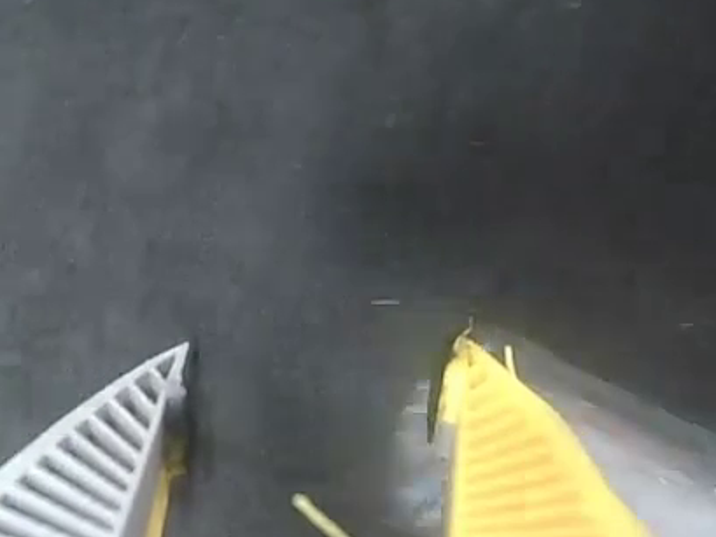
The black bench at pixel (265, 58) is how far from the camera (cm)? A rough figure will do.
15 centimetres
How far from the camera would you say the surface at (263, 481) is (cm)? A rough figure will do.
18 centimetres
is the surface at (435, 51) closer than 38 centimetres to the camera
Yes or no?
yes
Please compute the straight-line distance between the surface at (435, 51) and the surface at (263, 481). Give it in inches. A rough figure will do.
4 inches
